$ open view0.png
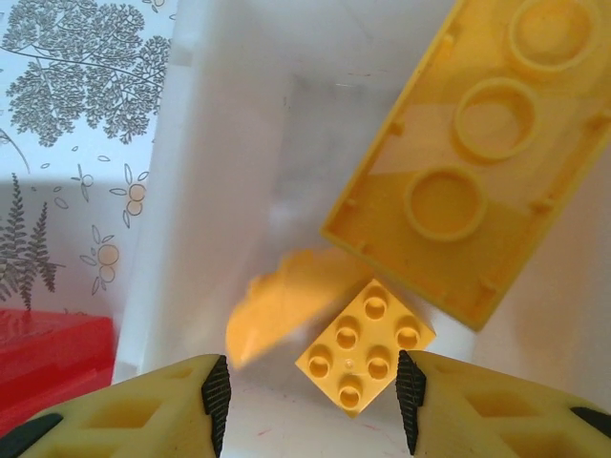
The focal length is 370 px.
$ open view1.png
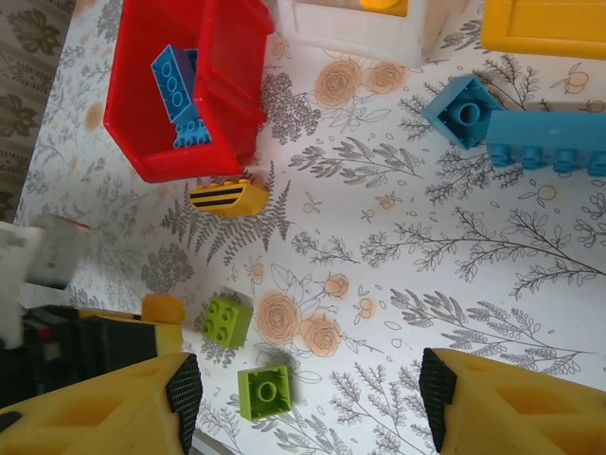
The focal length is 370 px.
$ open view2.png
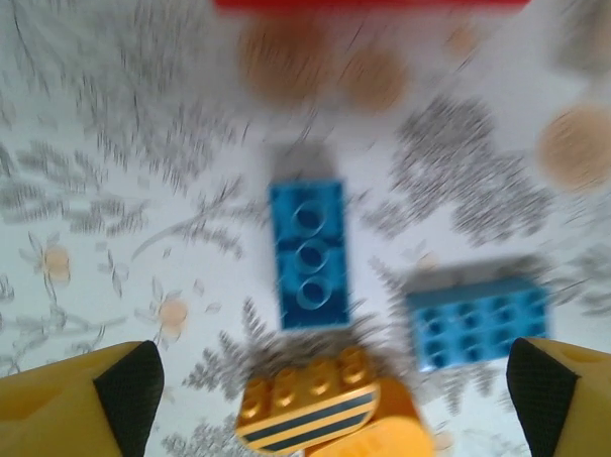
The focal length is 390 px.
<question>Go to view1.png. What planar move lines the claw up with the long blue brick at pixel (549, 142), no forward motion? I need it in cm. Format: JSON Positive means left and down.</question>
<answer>{"left_cm": -12.6, "down_cm": -3.1}</answer>
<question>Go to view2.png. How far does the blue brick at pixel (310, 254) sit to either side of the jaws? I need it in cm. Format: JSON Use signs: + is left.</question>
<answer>{"left_cm": 0.9}</answer>
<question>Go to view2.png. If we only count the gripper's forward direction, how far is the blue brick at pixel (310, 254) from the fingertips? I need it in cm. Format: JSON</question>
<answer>{"result_cm": 7.2}</answer>
